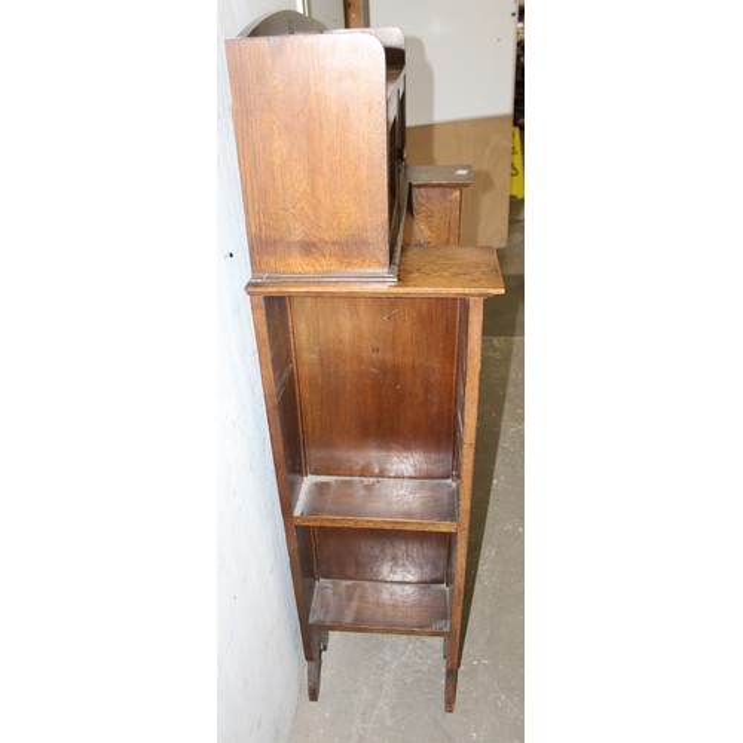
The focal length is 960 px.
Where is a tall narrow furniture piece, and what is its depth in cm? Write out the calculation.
Position in the image: (358, 333)
Endpoints: (317, 30), (448, 708)
Apparent size = √((448 - 317)² + (708 - 30)²) = 691 px
Real size ≈ 113.9 cm
Depth = focal length · real size / apparent size = 960 · 113.9 / 691 = 158.2 cm
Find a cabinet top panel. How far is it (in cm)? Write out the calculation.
Position in the image: (413, 277)
Endpoints: (250, 291), (500, 268)
Apparent size = √((500 - 250)² + (291 - 268)²) = 251 px
Real size ≈ 36.2 cm
Depth = focal length · real size / apparent size = 960 · 36.2 / 251 = 138.5 cm
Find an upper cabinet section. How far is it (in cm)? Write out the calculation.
Position in the image: (318, 149)
Endpoints: (300, 15), (333, 280)
Apparent size = √((333 - 300)² + (280 - 15)²) = 267 px
Real size ≈ 36.5 cm
Depth = focal length · real size / apparent size = 960 · 36.5 / 267 = 131.2 cm
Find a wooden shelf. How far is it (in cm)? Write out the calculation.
Position in the image: (378, 504)
Endpoints: (297, 501), (455, 505)
Apparent size = √((455 - 297)² + (505 - 501)²) = 158 px
Real size ≈ 26.8 cm
Depth = focal length · real size / apparent size = 960 · 26.8 / 158 = 162.8 cm
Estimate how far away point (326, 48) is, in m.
1.25
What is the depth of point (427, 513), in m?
1.61
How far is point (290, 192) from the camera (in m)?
1.33
